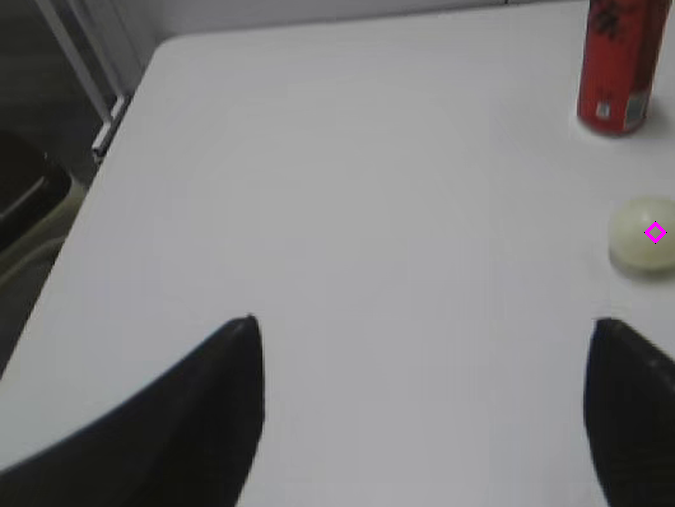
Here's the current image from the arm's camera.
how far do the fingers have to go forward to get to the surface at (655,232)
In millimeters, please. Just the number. 267
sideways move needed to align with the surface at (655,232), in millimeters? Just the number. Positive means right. 151
